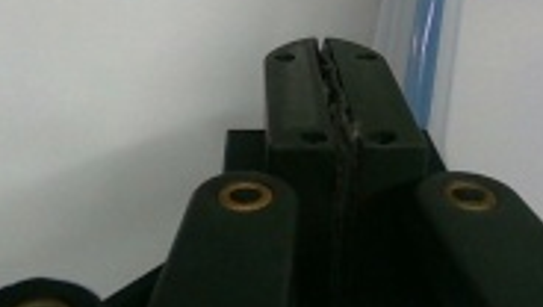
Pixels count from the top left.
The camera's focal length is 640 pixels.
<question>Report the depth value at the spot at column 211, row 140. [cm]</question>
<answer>16.9</answer>
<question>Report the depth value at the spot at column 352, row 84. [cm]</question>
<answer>9.5</answer>
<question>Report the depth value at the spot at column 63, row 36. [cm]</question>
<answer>18.0</answer>
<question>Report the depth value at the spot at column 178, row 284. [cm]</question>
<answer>6.2</answer>
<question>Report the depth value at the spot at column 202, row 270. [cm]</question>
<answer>6.4</answer>
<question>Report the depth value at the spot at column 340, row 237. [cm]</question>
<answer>8.4</answer>
